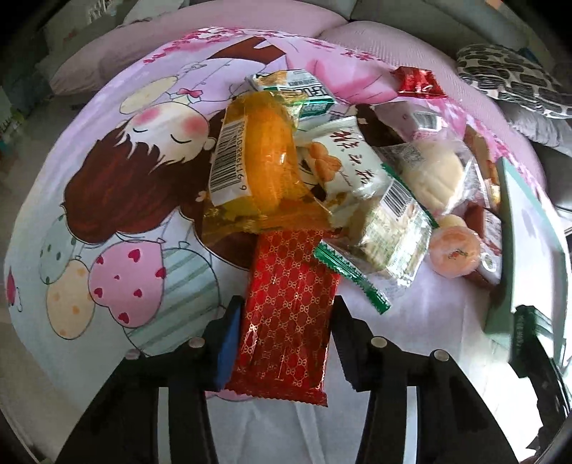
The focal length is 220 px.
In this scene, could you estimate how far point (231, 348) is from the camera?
0.085 m

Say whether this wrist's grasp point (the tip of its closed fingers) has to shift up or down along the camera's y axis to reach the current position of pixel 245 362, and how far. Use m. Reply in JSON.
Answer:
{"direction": "down", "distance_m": 0.023}

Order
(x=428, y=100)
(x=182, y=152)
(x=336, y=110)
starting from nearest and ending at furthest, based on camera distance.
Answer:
(x=182, y=152)
(x=336, y=110)
(x=428, y=100)

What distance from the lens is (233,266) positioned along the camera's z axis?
0.415 ft

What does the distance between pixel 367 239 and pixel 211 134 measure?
0.143 metres

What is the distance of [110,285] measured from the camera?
0.111 m

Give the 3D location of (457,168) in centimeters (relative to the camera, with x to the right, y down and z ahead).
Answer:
(13.0, -5.8, 12.0)

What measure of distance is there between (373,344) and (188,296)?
0.101 m

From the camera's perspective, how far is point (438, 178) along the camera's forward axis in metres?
0.124

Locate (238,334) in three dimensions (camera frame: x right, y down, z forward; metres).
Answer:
(-0.022, 0.043, 0.098)

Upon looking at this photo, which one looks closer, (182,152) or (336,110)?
(182,152)

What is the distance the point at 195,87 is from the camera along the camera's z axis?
0.161 m

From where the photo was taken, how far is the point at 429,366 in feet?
0.200

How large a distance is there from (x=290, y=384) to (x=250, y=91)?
0.231 meters

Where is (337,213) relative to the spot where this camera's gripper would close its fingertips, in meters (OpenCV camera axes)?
(0.033, -0.055, 0.003)

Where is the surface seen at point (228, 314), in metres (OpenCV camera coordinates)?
(-0.026, 0.032, 0.098)

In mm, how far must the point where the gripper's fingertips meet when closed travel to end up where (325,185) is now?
78

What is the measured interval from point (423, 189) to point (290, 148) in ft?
0.329

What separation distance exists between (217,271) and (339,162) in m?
0.105

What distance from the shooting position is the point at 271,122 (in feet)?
0.353

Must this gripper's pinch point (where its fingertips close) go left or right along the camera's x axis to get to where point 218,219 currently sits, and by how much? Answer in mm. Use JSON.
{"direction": "left", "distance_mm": 36}

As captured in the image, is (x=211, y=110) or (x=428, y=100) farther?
(x=428, y=100)

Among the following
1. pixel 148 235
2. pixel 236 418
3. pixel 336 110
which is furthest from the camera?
pixel 336 110

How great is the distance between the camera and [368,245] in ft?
0.349

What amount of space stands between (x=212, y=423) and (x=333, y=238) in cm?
13.2

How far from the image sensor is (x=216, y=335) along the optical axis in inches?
3.24

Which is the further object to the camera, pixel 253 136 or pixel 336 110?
pixel 336 110
